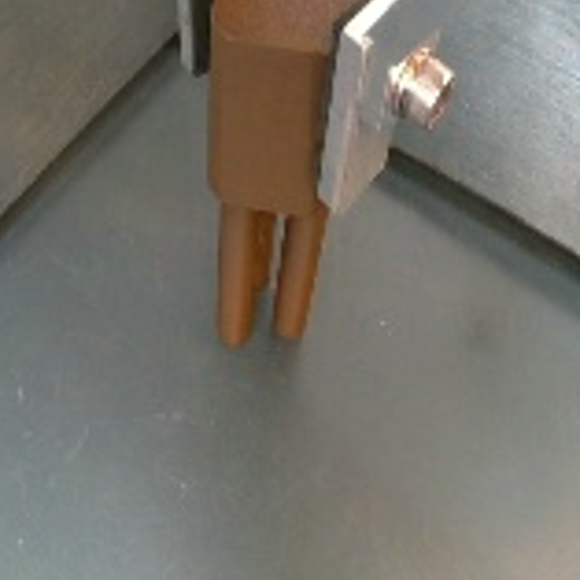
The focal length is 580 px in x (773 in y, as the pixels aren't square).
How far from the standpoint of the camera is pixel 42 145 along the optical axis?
21.6 cm

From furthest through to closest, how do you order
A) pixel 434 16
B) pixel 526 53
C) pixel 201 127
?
pixel 201 127 → pixel 526 53 → pixel 434 16

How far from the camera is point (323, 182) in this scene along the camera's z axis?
0.132m

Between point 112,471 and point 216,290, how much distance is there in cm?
6.0

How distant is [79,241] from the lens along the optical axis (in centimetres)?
21.4

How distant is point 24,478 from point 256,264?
89 millimetres

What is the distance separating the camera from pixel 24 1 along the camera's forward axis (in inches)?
8.25

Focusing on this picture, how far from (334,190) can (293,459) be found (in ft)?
0.266

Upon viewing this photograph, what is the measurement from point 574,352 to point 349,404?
0.278 ft

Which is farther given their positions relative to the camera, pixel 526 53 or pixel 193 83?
pixel 193 83

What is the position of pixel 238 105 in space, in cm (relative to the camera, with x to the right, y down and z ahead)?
(-1.2, -3.2, 13.0)

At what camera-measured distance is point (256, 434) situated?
0.621 ft

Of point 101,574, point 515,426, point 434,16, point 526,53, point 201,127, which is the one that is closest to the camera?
point 434,16

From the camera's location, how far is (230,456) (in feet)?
0.607

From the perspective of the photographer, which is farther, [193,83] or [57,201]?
[193,83]

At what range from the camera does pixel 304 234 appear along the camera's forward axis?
177 millimetres

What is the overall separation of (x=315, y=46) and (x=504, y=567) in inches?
5.06

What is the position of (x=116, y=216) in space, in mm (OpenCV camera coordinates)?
(-68, -22, 221)

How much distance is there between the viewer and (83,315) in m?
0.200

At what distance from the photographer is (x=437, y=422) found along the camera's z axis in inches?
7.81

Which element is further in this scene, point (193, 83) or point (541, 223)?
point (193, 83)

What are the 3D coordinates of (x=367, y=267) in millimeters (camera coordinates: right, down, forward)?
(29, -7, 223)

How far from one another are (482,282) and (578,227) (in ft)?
0.120
